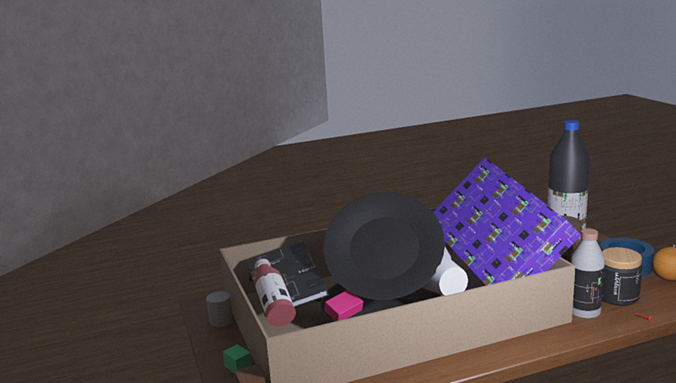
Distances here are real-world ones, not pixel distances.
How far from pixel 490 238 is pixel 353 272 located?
0.919 ft

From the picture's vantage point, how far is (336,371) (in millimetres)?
1169

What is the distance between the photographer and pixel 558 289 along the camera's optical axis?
1.290m

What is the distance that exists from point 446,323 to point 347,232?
11.20 inches

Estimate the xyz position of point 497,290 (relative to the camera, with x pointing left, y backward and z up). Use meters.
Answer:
(-0.288, -1.239, -0.179)

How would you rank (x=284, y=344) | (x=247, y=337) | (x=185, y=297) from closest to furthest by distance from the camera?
(x=284, y=344) → (x=247, y=337) → (x=185, y=297)

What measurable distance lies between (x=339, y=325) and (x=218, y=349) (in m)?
0.295

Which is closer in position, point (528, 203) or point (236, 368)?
point (236, 368)

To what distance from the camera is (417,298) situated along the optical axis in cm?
141.9

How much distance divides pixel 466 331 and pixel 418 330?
101mm

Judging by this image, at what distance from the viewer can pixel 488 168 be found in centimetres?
147.2

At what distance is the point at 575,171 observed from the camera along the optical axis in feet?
5.044

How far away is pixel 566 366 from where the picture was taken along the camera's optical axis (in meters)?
2.622

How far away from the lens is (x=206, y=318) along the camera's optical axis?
1422mm

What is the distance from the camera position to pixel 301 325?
4.483 ft

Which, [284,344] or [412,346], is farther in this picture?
[412,346]

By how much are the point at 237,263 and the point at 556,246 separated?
2.165ft

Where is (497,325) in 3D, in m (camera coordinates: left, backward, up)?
(-0.296, -1.264, -0.247)

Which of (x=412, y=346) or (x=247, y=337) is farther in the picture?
(x=247, y=337)

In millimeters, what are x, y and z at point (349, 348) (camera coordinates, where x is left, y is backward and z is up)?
(-20, -1164, -267)

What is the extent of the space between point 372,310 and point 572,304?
0.396 m

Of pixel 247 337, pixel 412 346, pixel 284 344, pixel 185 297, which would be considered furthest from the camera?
pixel 185 297

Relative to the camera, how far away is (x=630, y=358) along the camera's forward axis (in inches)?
104.20
